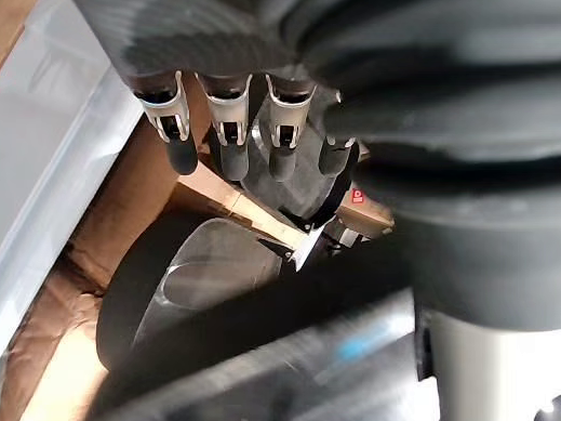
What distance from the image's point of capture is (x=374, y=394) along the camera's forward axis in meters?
0.095

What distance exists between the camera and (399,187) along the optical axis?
62 millimetres

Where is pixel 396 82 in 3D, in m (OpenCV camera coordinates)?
(0.019, -0.021, 0.056)

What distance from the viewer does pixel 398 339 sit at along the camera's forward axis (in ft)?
0.311

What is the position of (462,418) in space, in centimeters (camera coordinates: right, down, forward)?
(3.6, 4.1, 6.5)

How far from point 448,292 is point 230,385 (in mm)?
65

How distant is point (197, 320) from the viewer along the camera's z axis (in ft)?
0.338

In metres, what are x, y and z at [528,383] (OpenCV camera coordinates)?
(0.044, 0.031, 0.058)

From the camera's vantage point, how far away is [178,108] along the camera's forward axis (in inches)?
5.32

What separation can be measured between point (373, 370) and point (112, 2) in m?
0.112

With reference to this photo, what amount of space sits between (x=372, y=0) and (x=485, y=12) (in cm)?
1.5

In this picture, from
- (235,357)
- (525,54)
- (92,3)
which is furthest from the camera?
(235,357)

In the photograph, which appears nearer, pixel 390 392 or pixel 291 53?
pixel 291 53

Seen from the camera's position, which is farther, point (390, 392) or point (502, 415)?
point (390, 392)

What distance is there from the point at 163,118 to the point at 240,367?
102 mm

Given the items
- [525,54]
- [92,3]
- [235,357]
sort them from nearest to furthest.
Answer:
[525,54] → [92,3] → [235,357]

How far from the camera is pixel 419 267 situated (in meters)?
0.064

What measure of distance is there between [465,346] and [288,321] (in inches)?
1.85

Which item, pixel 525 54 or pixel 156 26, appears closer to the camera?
pixel 525 54

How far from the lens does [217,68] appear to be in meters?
0.086

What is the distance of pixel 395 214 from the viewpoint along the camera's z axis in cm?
6.5

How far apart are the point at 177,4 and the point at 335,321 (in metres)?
0.085

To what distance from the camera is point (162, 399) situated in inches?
3.50
